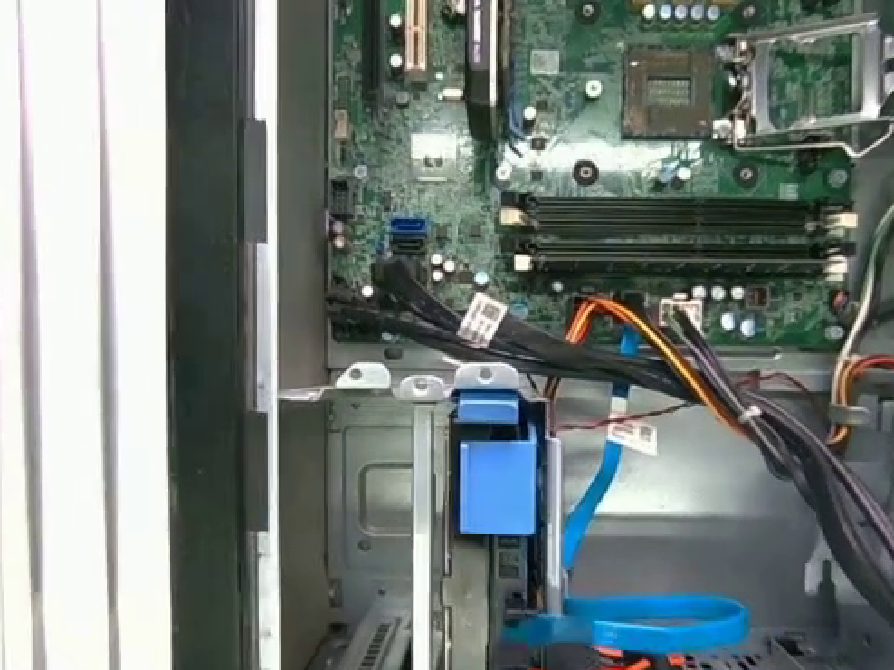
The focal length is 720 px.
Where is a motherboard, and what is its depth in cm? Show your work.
Location: (543, 116)
Endpoints: (332, 140), (847, 152)
Span in pixels = sqrt((847 - 332)^2 + (152 - 140)^2) = 515 px
Real span: about 24.4 cm
Distance = focal length * real span / span in pixels = 720 * 24.4 / 515 = 34.1 cm
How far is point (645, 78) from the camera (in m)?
0.337
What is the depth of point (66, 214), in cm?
36.0
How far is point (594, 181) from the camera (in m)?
0.339
